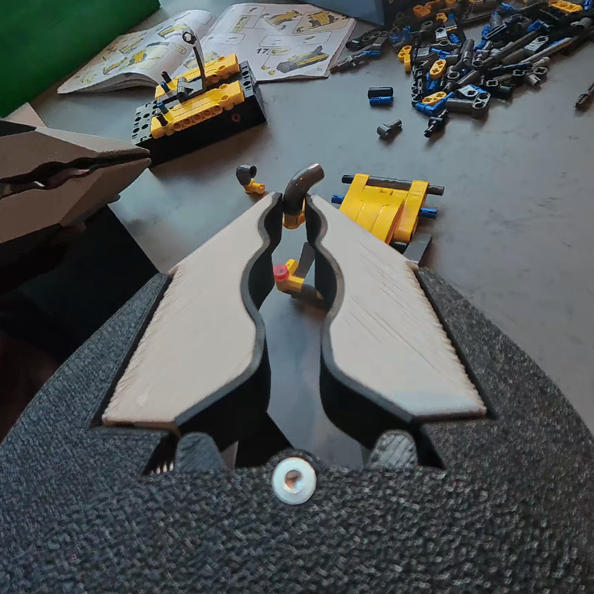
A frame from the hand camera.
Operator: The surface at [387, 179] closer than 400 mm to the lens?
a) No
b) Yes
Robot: b) Yes
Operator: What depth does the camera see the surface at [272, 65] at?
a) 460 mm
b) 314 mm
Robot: b) 314 mm
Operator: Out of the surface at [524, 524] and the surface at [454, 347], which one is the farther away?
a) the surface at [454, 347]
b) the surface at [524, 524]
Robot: a) the surface at [454, 347]
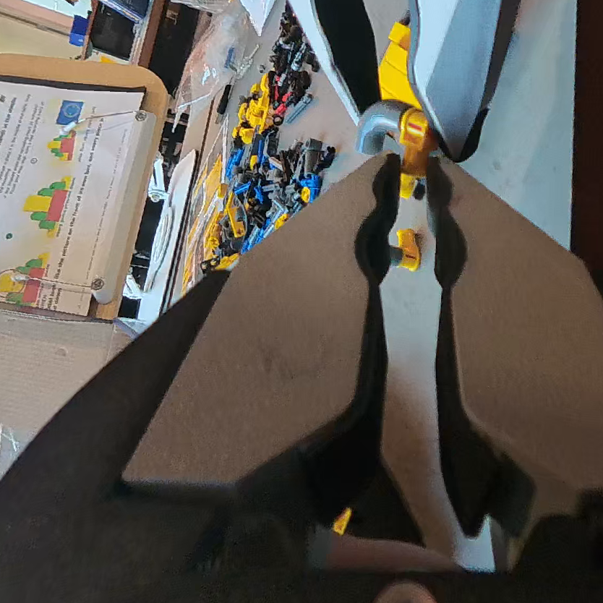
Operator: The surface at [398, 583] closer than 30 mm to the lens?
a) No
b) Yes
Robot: a) No
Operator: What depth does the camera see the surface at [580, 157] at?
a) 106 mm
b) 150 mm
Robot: b) 150 mm
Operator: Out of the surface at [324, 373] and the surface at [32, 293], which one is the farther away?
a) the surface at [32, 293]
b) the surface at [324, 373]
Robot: a) the surface at [32, 293]
